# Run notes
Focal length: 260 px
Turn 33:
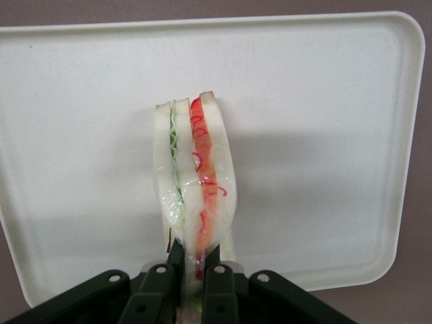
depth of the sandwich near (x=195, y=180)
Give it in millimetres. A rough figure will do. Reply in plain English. About 144 mm from the camera.
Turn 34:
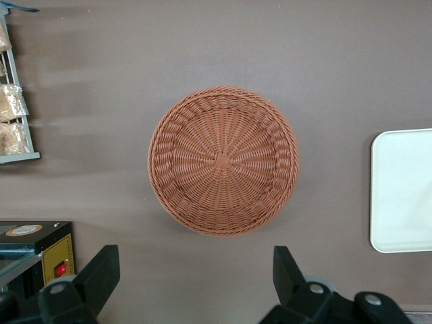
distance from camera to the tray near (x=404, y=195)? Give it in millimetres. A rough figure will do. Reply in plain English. It's 557 mm away.
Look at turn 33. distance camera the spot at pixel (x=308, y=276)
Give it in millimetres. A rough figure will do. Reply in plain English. Roughly 285 mm.
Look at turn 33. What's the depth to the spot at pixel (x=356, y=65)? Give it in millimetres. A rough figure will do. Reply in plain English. The spot at pixel (x=356, y=65) sits about 231 mm away.
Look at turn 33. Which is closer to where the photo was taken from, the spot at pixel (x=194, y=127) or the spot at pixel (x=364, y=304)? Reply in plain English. Should be the spot at pixel (x=194, y=127).
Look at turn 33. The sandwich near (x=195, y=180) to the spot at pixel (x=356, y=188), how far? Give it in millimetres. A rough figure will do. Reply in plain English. I'd say 194 mm.
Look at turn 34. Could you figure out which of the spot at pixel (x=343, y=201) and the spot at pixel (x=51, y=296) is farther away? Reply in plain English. My answer is the spot at pixel (x=343, y=201).
